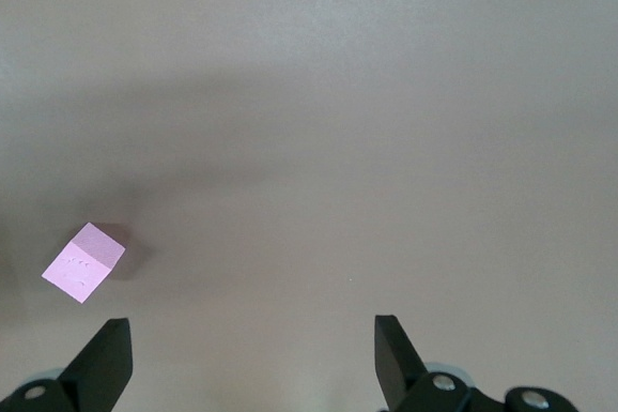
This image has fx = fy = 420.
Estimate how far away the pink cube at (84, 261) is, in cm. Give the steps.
True span ~ 6.0 cm
Edge pixels: (65, 246), (104, 278)
Apparent span = sqrt((104 - 65)**2 + (278 - 246)**2) = 50 px
Depth = focal length * true span / apparent span = 420 * 6.0 / 50 = 50.4 cm
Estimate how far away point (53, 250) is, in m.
0.556
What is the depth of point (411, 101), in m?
0.525
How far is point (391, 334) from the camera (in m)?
0.131
